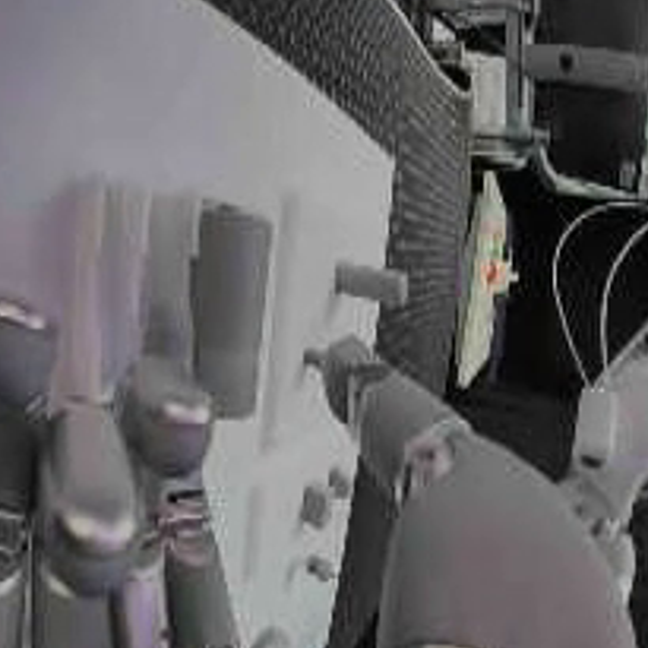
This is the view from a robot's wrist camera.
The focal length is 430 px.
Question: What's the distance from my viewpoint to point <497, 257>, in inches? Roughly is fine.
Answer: 61 inches.

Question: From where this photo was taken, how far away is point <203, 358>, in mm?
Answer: 142 millimetres.

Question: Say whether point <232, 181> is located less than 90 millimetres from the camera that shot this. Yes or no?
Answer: No.

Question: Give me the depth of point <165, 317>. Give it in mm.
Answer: 148 millimetres.

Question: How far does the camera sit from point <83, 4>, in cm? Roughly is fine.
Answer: 11 centimetres.

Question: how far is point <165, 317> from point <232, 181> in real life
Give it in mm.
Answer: 57 millimetres.

